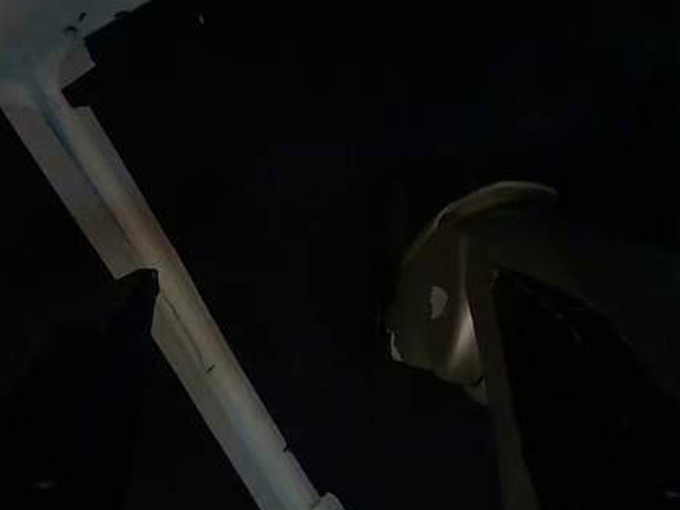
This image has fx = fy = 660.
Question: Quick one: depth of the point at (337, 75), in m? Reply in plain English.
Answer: Maybe 0.581 metres.

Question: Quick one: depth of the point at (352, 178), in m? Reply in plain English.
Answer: Maybe 0.600 metres.

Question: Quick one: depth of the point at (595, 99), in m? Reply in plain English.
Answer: Maybe 0.592 metres.

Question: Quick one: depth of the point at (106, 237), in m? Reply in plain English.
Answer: Maybe 0.586 metres.

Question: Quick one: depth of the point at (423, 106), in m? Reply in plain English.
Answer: Maybe 0.590 metres.

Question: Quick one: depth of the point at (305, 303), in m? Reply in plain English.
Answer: Maybe 0.618 metres.

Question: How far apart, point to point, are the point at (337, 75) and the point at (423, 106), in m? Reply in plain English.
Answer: roughly 0.081 metres

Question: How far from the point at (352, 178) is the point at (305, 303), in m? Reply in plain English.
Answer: ~0.123 metres

